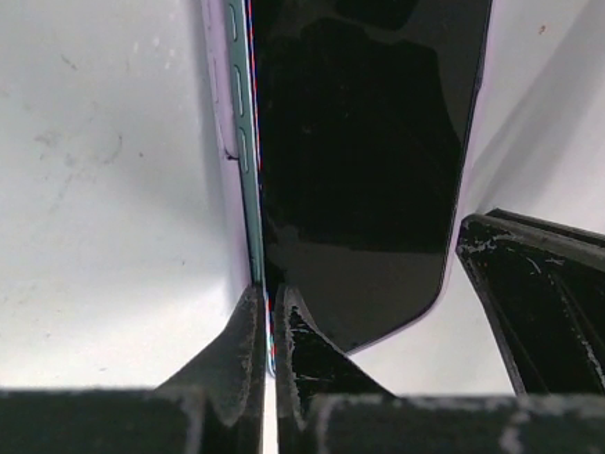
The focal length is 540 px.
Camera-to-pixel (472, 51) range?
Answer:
0.142 m
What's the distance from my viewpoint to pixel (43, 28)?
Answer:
0.105 m
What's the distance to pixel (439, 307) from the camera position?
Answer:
0.219 m
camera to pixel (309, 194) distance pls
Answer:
0.138 m
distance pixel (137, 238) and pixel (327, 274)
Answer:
0.054 m
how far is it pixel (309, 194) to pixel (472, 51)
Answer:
0.056 m
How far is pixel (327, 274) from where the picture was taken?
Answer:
0.157 m
